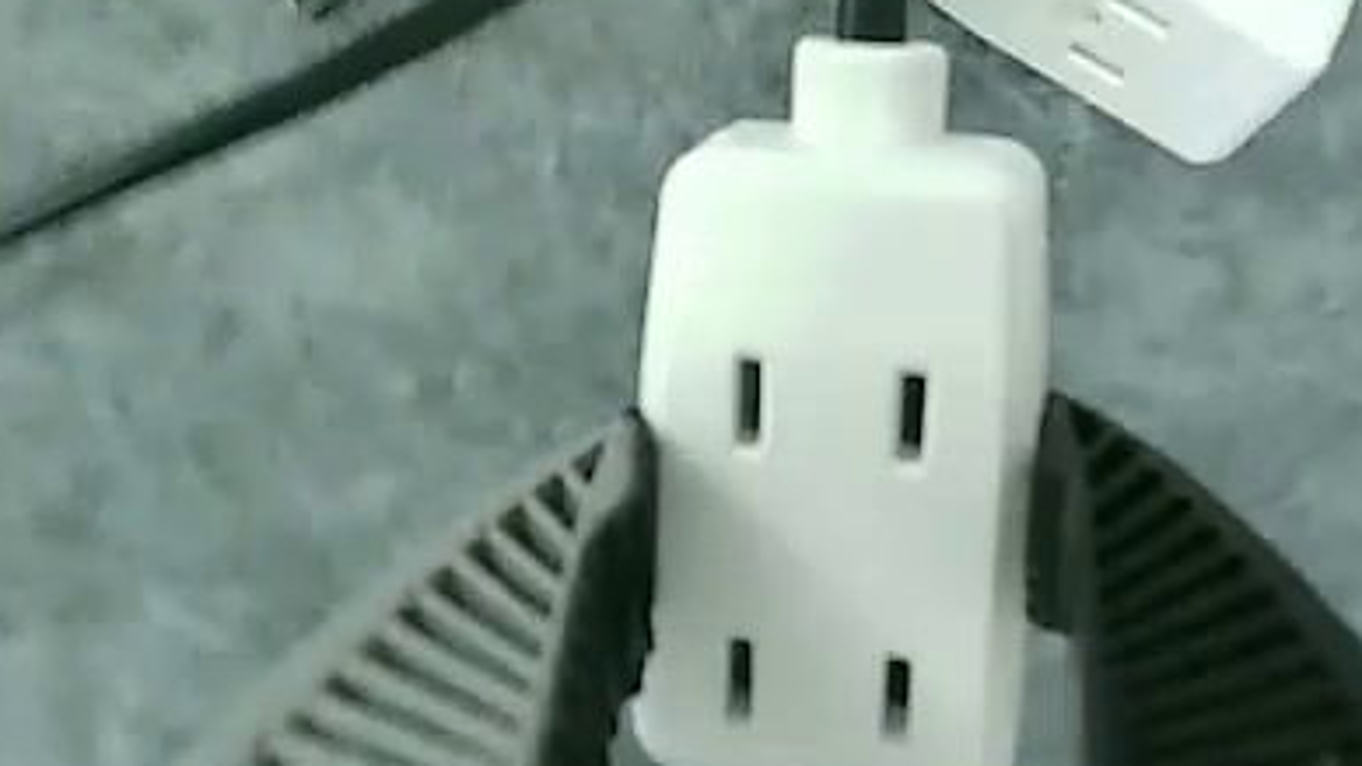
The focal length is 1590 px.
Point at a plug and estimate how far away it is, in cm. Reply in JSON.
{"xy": [845, 365], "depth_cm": 12.6}
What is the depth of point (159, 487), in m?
0.169
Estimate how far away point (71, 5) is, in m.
0.167
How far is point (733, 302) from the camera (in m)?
0.127
